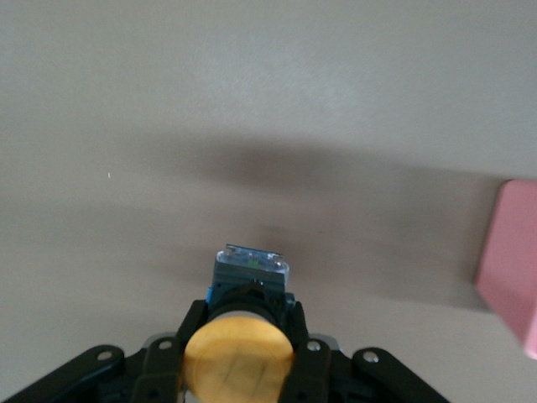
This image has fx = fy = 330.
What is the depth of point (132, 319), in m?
0.278
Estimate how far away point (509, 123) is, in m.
0.231
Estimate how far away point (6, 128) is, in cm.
24.4
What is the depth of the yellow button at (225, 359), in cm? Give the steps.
Real span ≈ 3.7 cm
Endpoints: (184, 359), (292, 359)
Span in pixels = 292 - 184 = 108 px
Distance from the camera = focal length · real span / span in pixels = 330 · 3.7 / 108 = 11.3 cm
